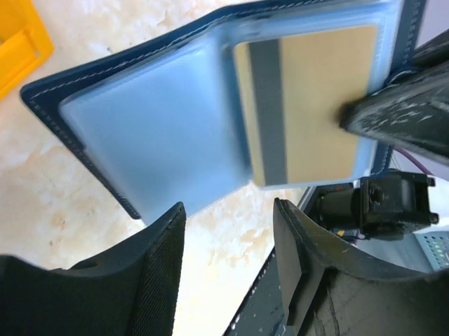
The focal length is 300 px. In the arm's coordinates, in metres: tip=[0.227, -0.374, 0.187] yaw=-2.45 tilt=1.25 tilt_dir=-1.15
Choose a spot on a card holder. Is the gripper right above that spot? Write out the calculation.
Card holder: at (144, 110)
Where the gripper would land: (115, 229)
Offset right in the image ≈ -0.051 m (measured in the arm's xy plane; from this camera angle, the point appears right of the landing spot)
Offset up in the image ≈ 0.034 m
Image right, in the arm's axes = (cos(yaw), sin(yaw)) = (cos(-2.45), sin(-2.45)) = (-0.770, -0.638)
Image up, in the arm's axes = (-sin(yaw), cos(yaw)) = (0.638, -0.770)
Move = offset right * image right + offset up * image up = -0.051 * (-0.770, -0.638) + 0.034 * (0.638, -0.770) = (0.061, 0.006) m
Goal = tip + move = (0.227, -0.374) + (0.061, 0.006) = (0.288, -0.368) m
Length of the move = sqrt(0.061^2 + 0.006^2) = 0.061 m
Lined up (within 0.02 m)? 0.061 >= 0.02, so no
